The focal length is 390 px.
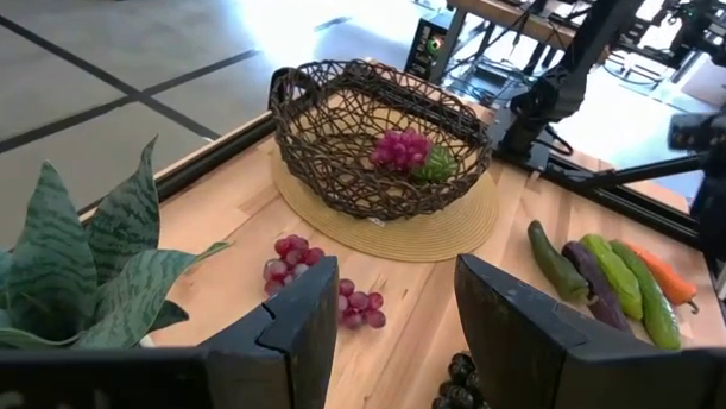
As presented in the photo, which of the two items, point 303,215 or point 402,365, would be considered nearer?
point 402,365

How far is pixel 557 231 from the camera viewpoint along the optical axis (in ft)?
1.996

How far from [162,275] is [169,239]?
0.284 metres

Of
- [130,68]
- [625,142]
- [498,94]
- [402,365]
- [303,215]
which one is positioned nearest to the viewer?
[402,365]

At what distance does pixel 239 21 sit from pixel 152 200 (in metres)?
3.277

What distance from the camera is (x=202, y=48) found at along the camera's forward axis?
257.3 centimetres

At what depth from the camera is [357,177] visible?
429 millimetres

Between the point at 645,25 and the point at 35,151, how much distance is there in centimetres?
313.1

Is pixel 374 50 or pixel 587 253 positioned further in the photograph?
pixel 374 50

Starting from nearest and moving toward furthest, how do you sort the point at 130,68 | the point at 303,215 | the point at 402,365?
1. the point at 402,365
2. the point at 303,215
3. the point at 130,68

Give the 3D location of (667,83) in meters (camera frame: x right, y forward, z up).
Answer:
(2.966, 3.729, 1.175)

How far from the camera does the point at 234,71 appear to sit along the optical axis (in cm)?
245.0

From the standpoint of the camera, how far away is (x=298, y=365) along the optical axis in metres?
0.063

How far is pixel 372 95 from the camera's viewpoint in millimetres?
772

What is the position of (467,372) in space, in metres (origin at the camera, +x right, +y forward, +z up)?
(0.098, 0.358, -0.157)

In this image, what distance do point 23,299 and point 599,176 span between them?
31.02 inches

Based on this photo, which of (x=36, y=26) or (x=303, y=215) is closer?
(x=303, y=215)

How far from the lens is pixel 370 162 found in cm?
61.4

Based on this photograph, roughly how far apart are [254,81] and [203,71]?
12.11 inches

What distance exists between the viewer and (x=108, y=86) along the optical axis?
201.7 centimetres

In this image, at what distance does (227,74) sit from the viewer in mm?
2404

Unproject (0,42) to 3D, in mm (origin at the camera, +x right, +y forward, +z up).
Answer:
(-1962, 2063, 878)

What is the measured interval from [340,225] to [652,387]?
46.7cm
